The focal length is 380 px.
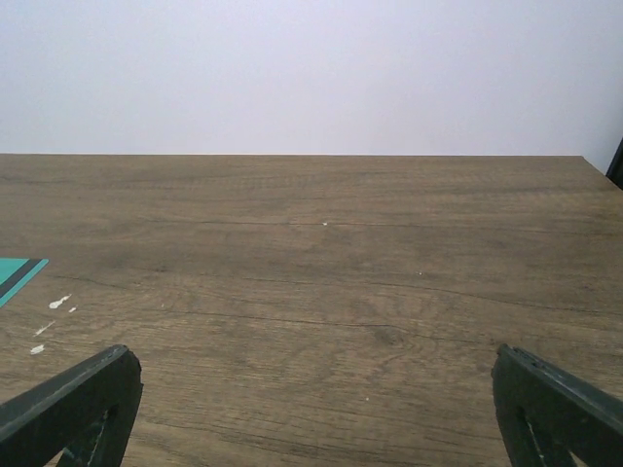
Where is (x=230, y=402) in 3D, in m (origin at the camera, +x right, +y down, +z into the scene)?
(-0.045, 0.095, 0.213)

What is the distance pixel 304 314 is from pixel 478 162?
321 mm

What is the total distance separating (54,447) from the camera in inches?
2.59

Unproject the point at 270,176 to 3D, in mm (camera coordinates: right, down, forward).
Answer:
(-47, -68, 456)

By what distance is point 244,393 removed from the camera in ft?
0.712

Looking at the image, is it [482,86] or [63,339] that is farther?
[482,86]

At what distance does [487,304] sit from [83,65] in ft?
1.745

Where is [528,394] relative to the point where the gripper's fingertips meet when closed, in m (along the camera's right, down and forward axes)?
(0.045, 0.000, -0.015)

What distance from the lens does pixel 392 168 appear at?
1.510 feet

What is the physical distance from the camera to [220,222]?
0.373m

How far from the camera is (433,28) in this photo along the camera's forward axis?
409mm

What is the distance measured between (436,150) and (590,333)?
297 millimetres

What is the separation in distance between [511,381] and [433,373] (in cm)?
14.7

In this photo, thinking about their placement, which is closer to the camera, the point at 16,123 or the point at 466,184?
the point at 466,184

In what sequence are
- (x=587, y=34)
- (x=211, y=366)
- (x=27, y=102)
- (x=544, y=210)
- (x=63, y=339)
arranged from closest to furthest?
1. (x=211, y=366)
2. (x=63, y=339)
3. (x=544, y=210)
4. (x=587, y=34)
5. (x=27, y=102)

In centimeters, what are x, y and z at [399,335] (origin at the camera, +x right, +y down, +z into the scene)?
(5.9, 6.7, 24.8)

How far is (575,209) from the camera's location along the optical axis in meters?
0.366

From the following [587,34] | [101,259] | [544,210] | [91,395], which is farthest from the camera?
[587,34]

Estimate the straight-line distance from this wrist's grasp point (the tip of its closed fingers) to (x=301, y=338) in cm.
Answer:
15.8

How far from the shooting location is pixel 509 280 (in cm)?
28.6

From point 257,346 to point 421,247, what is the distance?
0.165 meters

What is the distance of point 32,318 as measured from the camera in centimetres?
27.3

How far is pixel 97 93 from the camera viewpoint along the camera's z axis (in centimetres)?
49.5

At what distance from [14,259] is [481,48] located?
0.513 metres

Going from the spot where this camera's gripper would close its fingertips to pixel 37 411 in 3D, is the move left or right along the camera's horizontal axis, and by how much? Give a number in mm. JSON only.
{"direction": "left", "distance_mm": 47}

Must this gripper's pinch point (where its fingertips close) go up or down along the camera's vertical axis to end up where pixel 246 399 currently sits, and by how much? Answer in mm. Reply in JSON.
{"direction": "down", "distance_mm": 60}

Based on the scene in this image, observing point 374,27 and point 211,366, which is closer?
point 211,366
